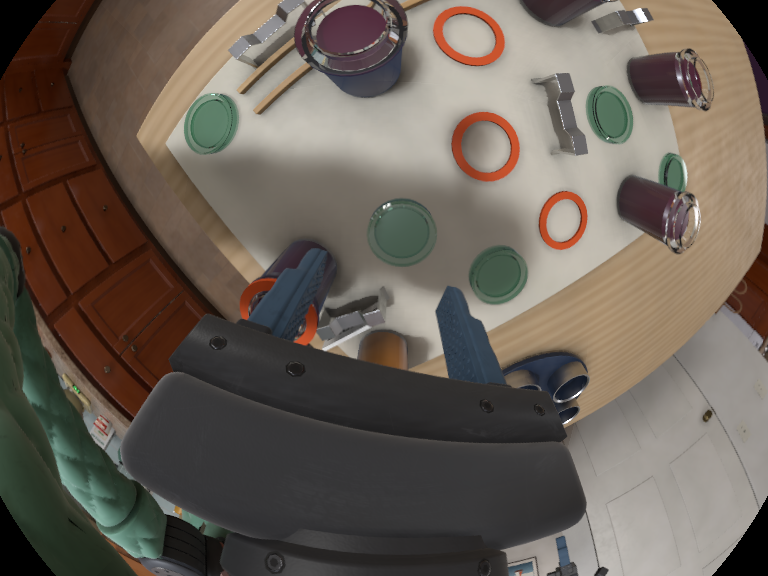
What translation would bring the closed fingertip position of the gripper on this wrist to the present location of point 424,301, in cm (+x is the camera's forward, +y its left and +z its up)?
(10.5, -4.0, -1.6)

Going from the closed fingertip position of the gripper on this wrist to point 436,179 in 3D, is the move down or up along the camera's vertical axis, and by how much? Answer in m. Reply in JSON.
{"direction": "up", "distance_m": 0.085}

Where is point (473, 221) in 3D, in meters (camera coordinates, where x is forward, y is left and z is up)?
(0.215, -0.078, 0.058)

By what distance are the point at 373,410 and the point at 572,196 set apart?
25.1 cm

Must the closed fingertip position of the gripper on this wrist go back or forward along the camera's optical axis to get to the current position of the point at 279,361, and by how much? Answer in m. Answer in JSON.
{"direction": "back", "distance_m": 0.096}

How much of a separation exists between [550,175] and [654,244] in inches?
8.48

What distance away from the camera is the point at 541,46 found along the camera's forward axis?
4.95 inches

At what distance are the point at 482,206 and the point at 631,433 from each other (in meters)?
1.610

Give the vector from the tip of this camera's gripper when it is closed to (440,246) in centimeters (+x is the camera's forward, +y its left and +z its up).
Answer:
(7.6, -5.0, 3.4)

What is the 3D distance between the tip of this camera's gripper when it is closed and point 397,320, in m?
0.125

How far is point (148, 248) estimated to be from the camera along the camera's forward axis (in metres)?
1.010

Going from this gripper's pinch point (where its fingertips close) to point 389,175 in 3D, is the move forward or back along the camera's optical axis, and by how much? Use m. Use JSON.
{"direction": "forward", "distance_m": 0.046}

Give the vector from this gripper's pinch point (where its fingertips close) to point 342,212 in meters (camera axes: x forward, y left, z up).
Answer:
(0.063, 0.036, 0.061)

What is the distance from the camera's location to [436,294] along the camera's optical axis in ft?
0.832

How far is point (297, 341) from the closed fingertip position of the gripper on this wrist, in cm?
8.0

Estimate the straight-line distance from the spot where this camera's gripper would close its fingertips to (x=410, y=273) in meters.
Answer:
0.094

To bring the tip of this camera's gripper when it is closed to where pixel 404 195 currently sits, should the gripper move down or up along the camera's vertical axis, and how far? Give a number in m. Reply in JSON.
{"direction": "up", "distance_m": 0.073}

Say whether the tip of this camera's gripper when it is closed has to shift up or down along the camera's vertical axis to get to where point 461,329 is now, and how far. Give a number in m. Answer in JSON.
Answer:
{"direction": "down", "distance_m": 0.022}

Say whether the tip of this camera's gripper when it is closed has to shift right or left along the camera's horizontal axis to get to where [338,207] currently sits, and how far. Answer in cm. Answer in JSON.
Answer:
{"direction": "left", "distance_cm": 3.9}

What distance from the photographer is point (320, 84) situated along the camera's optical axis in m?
0.160
